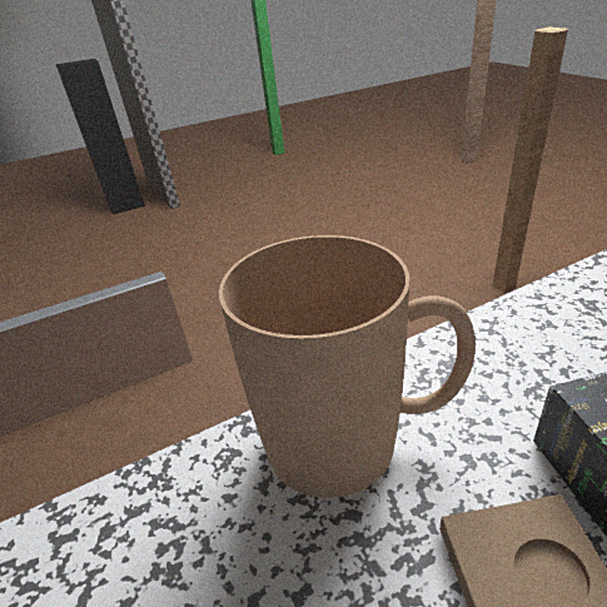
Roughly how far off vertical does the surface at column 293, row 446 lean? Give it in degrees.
3 deg.
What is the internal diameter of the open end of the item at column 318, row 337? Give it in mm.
88 millimetres.
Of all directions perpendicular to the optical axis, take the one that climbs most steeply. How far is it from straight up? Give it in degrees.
34 deg.
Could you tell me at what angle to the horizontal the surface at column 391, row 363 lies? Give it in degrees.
89 deg.
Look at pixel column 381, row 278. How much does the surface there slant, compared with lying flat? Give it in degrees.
90 deg.
